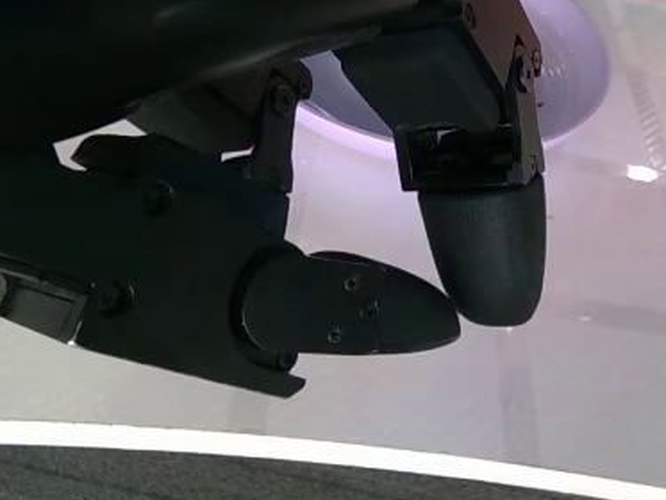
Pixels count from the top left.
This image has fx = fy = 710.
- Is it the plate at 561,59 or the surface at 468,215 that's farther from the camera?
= plate at 561,59
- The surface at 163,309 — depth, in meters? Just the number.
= 0.095
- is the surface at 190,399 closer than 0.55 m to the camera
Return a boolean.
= True
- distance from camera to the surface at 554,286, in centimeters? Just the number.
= 27.5
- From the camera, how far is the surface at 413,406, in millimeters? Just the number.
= 235
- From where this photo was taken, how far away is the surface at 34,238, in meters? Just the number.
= 0.082
